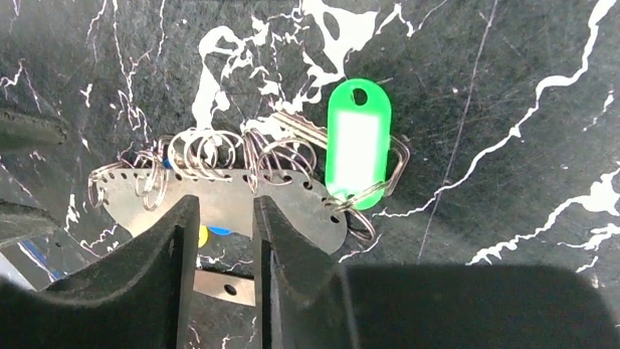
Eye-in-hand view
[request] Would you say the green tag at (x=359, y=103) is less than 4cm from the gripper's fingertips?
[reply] Nope.
